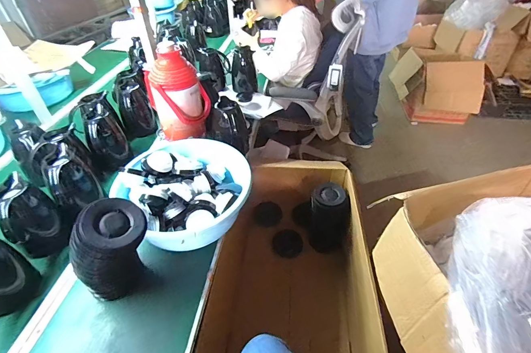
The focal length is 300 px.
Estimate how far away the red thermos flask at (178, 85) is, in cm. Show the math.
Endpoints: (159, 42), (199, 137)
Physical size ≈ 34.7 cm
Apparent size = √((199 - 159)² + (137 - 42)²) = 103 px
Distance from the camera = focal length × physical size / apparent size = 300 × 34.7 / 103 = 101.1 cm
